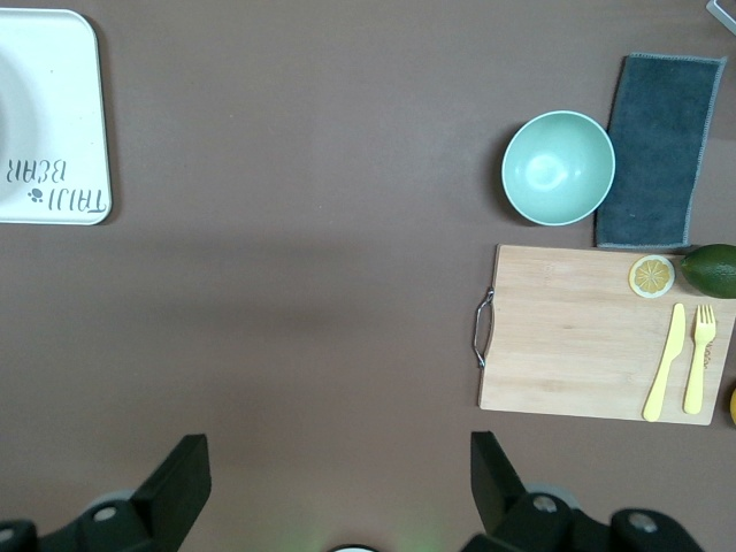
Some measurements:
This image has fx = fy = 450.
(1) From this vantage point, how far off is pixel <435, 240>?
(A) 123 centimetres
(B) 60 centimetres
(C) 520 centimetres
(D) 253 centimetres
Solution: B
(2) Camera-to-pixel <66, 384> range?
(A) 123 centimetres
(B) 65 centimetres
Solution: B
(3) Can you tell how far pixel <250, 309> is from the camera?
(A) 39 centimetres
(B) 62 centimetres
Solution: B
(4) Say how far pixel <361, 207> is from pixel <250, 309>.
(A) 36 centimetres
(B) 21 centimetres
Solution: B
